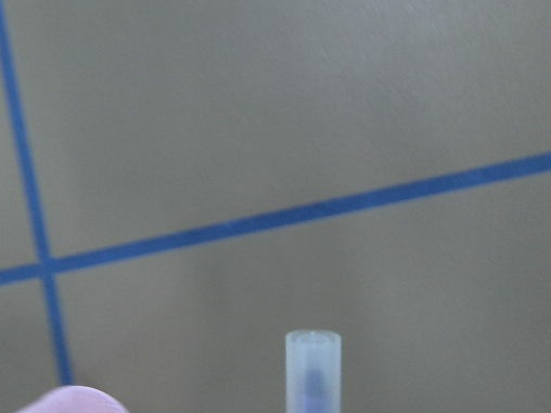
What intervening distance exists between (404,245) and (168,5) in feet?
0.677

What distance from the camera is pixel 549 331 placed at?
0.271 m

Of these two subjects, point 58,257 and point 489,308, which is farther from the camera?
point 58,257

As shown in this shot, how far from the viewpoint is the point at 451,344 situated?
0.279m

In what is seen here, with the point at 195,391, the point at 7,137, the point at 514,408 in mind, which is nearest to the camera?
the point at 514,408

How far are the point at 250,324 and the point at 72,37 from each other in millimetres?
217

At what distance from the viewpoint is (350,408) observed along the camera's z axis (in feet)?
0.939

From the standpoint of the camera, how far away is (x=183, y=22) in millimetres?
311

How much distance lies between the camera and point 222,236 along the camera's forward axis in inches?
11.93

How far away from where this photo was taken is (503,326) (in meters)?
0.275

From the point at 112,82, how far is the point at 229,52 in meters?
0.079

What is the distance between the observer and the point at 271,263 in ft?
0.976

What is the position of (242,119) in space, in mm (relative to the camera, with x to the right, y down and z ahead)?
(-20, -53, 304)

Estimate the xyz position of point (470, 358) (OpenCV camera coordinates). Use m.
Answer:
(0.107, 0.083, 0.277)

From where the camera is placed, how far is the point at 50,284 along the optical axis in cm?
32.0

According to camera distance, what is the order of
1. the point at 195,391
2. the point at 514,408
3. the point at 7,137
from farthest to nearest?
the point at 7,137 > the point at 195,391 > the point at 514,408

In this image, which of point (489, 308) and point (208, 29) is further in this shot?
point (208, 29)

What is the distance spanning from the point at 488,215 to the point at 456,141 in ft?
0.147

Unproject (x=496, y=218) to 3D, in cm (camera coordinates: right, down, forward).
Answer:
(12.2, 0.7, 27.8)

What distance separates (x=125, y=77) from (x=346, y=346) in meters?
0.214

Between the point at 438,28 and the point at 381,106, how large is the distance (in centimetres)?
5.5

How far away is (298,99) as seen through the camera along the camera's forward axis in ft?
0.979
